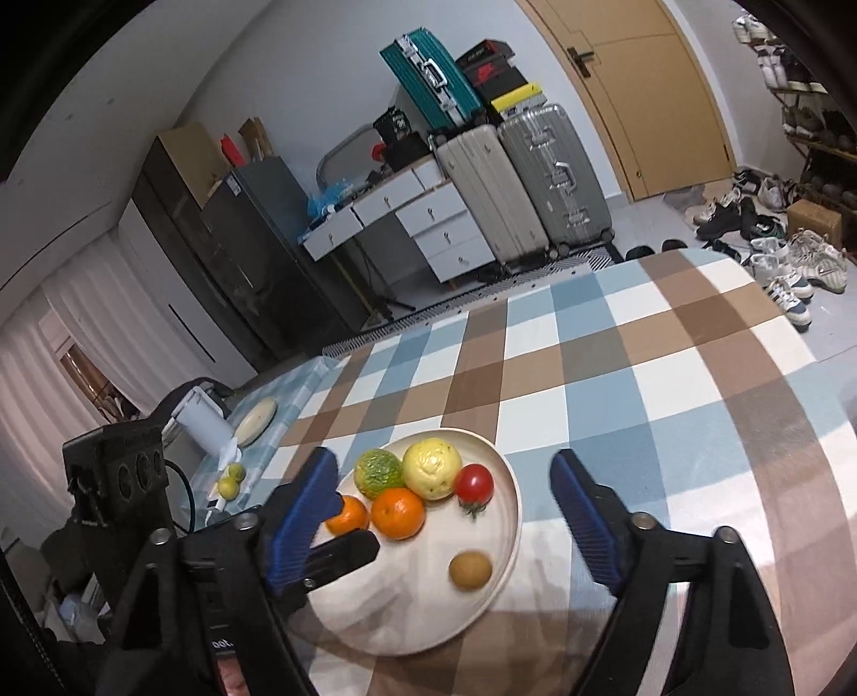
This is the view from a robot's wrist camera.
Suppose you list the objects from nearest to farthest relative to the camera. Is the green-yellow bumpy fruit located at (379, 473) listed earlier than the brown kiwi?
no
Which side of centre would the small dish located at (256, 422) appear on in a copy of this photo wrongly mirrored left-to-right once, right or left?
right
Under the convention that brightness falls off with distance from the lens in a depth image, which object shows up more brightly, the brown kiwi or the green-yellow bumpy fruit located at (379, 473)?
the brown kiwi
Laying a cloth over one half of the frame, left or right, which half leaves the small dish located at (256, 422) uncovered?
right
